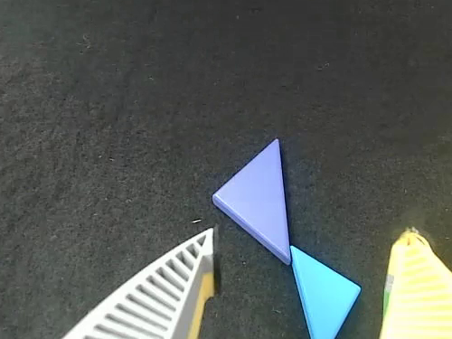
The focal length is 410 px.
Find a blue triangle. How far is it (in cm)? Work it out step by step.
Position in the image: (324, 295)
Opposite edges: (302, 305), (360, 290)
Apparent size = sqrt((360 - 302)**2 + (305 - 290)**2) = 60 px
Physical size ~ 2.5 cm
Distance = focal length * physical size / apparent size = 410 * 2.5 / 60 = 17.1 cm
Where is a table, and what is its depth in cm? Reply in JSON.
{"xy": [97, 64], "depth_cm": 25.2}
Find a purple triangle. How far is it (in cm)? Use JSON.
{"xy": [258, 201], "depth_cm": 19.3}
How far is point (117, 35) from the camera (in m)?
0.265
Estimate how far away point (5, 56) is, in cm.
25.8
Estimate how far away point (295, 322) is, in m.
0.174
